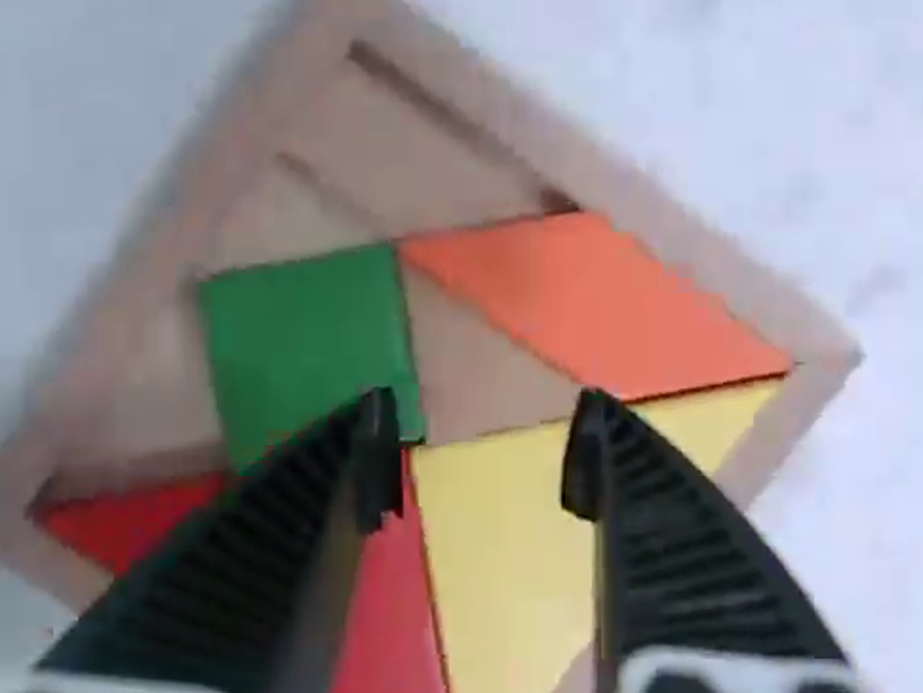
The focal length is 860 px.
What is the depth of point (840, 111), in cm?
15.6
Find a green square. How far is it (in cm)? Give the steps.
Position in the image: (301, 353)
Edge pixels: (209, 373), (408, 339)
Size in the image = √((408 - 209)² + (373 - 339)²) = 202 px
Actual size ≈ 3.6 cm
Distance from the camera = focal length · actual size / size in the image = 860 · 3.6 / 202 = 15.3 cm
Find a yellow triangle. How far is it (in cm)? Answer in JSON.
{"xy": [507, 534], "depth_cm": 15.4}
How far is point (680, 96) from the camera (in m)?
0.156
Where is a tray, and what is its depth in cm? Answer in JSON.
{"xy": [488, 84], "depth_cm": 15.0}
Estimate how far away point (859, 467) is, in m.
0.163
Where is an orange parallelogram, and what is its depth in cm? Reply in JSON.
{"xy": [592, 301], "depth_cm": 15.1}
